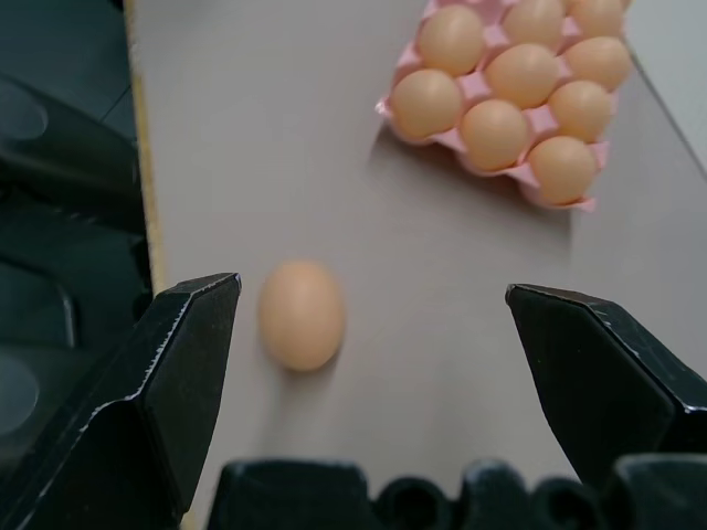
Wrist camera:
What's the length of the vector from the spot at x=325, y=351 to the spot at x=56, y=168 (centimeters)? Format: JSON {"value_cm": 35}
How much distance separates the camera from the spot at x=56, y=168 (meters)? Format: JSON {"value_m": 0.39}
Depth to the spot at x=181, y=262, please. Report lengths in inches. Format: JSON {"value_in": 8}
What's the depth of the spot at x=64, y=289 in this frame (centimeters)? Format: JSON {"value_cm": 87}
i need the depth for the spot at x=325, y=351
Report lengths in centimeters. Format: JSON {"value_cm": 18}
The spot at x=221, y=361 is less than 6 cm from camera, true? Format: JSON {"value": false}
